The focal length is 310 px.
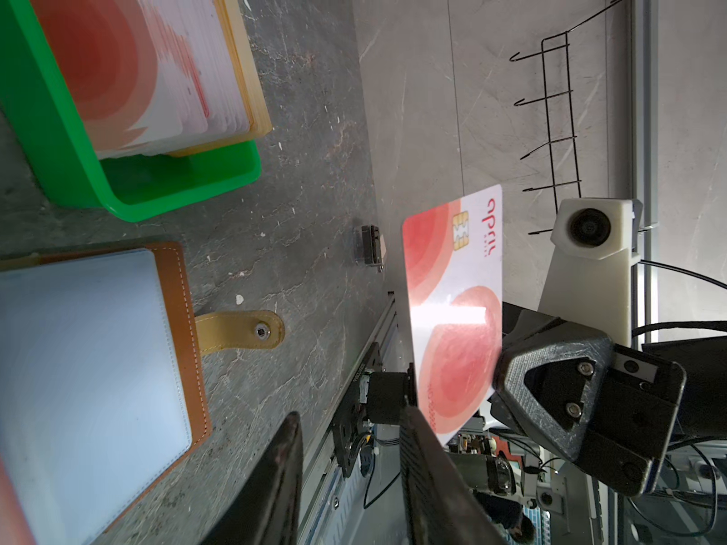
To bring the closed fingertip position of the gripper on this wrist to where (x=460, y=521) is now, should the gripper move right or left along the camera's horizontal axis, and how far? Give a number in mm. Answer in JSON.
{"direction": "right", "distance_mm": 22}

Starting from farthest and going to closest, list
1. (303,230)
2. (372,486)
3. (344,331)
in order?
(372,486)
(344,331)
(303,230)

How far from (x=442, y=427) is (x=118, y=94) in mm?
161

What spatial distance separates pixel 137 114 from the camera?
104 millimetres

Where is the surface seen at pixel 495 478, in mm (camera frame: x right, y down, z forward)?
(313, 457, 756)

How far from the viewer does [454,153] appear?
62.9cm

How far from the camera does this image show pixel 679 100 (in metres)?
0.52

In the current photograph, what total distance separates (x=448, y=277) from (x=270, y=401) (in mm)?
194

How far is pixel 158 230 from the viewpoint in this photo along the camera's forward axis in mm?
155

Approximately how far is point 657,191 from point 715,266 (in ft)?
0.53

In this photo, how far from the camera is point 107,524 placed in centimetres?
11.9

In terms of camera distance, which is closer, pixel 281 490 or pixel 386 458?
pixel 281 490

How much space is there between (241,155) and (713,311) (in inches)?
32.14

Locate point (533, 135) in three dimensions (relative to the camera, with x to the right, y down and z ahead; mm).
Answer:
(325, -246, 583)

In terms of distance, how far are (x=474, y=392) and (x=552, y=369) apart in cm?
7.3

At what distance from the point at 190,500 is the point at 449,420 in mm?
147

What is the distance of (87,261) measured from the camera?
11.6 cm

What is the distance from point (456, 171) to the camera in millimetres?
635

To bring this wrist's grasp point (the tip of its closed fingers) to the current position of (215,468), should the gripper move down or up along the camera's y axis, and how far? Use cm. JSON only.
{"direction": "down", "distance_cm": 6.2}

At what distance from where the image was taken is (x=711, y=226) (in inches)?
21.43

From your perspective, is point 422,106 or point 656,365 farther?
point 422,106

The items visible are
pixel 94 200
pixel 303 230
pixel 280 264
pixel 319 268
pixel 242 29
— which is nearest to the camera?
pixel 94 200

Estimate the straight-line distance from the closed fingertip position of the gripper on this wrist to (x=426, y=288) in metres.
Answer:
0.05

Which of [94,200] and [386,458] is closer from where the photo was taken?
[94,200]

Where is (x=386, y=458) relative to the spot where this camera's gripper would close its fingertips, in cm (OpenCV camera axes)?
(4.2, 24.8, 43.8)

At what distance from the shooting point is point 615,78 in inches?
20.90

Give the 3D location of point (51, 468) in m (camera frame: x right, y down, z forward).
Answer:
(-0.106, 0.062, 0.103)
